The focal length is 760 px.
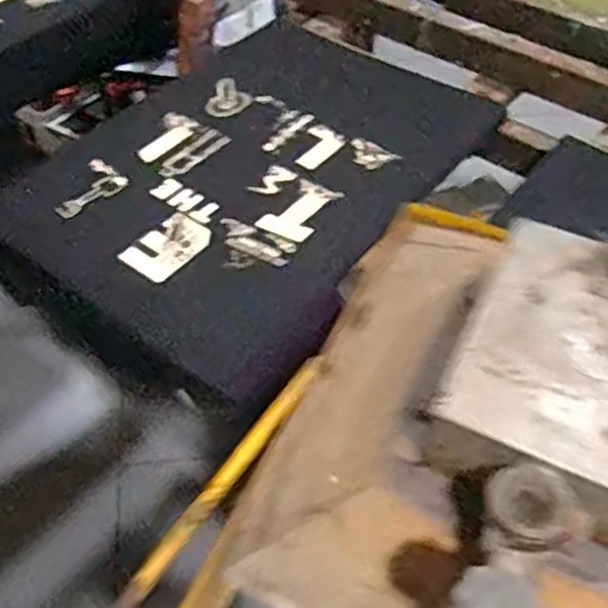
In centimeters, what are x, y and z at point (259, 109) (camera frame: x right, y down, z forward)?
(-6.1, -26.6, 102.7)

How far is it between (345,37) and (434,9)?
0.146m

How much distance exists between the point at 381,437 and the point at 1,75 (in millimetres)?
1043

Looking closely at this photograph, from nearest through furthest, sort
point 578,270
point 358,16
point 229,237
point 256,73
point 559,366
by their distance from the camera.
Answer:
1. point 559,366
2. point 578,270
3. point 229,237
4. point 256,73
5. point 358,16

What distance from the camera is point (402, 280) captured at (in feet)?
2.368

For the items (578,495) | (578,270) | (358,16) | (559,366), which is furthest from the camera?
(358,16)

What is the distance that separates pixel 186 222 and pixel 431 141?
0.372 metres

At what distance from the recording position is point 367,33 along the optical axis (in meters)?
1.196

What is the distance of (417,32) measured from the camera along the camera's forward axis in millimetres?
1177

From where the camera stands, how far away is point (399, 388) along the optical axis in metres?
0.597

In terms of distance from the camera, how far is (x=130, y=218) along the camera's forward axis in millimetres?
873

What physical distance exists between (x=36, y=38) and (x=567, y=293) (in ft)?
3.471

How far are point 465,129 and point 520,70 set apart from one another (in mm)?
140

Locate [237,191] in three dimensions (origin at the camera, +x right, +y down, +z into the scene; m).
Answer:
(-0.080, -0.136, 0.913)

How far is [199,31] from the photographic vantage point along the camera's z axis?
139.6 cm

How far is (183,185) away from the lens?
3.027ft

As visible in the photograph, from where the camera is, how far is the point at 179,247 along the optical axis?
0.849 m

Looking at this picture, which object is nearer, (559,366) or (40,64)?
(559,366)

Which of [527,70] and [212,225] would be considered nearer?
[212,225]

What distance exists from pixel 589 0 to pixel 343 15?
1.450 feet

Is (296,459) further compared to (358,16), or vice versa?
(358,16)

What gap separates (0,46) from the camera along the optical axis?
1216 mm

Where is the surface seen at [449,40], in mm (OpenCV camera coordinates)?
(223, -405, 1160)
